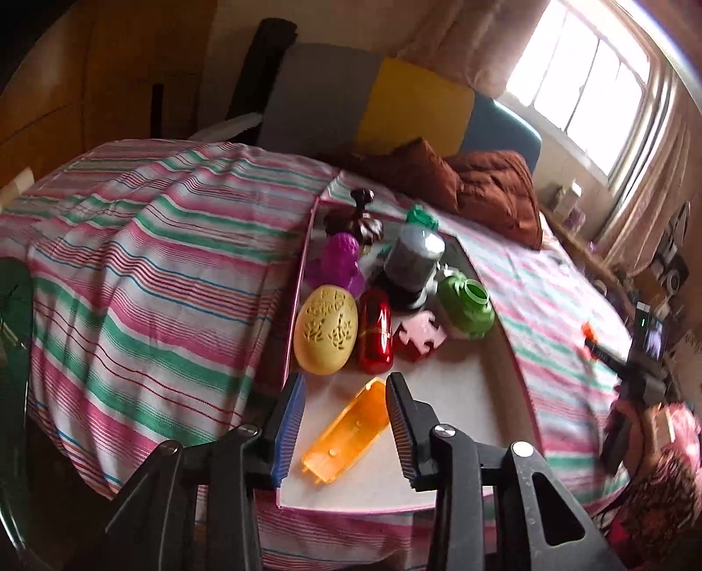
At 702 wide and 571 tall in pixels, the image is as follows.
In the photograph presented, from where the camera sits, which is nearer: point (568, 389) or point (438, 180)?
point (568, 389)

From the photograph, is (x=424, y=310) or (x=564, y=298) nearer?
(x=424, y=310)

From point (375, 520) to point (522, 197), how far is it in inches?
28.50

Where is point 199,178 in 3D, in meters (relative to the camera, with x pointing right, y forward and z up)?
(-0.218, 0.328, 0.193)

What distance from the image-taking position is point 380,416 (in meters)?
0.15

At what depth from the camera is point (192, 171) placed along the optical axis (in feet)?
1.10

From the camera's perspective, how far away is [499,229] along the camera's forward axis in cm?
48.8

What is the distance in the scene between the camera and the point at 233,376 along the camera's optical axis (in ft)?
0.54

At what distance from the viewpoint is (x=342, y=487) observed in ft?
0.43

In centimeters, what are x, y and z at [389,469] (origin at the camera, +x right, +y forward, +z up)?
(2.8, 14.5, -10.1)

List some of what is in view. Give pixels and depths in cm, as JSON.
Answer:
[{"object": "red capsule", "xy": [375, 330], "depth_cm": 18.9}, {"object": "grey cylinder", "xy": [415, 264], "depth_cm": 21.5}, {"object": "yellow egg", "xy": [327, 334], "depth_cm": 16.9}, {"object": "green jar", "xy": [467, 308], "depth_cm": 21.5}, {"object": "white tray", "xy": [461, 395], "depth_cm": 19.5}, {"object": "purple toy", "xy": [338, 264], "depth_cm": 22.2}]

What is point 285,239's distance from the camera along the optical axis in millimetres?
278

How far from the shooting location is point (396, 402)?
3.84 inches

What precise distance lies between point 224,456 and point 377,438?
0.11m

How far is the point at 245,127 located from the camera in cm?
72.6

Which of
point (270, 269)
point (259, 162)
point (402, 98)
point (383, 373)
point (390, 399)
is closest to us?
point (390, 399)

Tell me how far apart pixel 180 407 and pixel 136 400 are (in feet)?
0.11

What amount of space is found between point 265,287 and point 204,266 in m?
0.07
